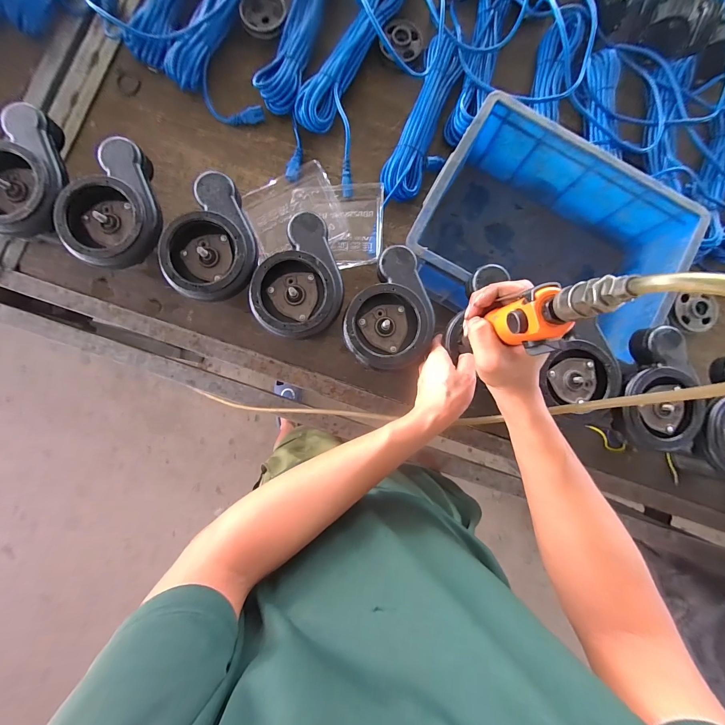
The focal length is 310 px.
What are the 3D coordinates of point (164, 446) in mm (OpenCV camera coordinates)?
(-838, 356, 1330)

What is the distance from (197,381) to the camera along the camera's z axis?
22.77 inches

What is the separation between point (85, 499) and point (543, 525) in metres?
1.740

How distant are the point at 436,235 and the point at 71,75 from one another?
78.5 centimetres

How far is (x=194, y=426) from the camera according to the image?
134.8 centimetres

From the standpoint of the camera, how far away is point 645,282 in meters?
0.157

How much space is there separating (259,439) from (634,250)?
1359mm

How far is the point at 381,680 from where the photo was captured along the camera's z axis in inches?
7.98

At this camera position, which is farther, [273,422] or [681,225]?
[273,422]

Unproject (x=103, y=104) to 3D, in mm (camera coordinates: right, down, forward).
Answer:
(-515, -513, 626)

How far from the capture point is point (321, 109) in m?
0.595

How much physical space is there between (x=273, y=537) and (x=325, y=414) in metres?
0.333

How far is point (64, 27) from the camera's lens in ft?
2.042

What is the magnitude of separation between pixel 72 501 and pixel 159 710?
5.368 feet

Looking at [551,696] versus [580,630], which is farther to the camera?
[580,630]

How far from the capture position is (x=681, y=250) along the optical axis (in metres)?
0.508

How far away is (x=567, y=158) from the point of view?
1.737 ft

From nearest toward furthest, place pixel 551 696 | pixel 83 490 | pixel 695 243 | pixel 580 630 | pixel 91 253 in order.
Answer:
pixel 551 696 < pixel 580 630 < pixel 91 253 < pixel 695 243 < pixel 83 490

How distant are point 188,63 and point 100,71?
0.197 meters

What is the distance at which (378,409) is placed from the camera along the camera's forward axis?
1.972 feet

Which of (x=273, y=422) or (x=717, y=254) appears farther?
(x=273, y=422)

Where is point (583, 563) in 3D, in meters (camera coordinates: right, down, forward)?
(0.206, 0.188, 0.293)

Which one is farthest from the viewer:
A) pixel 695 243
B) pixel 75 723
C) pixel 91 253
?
pixel 695 243
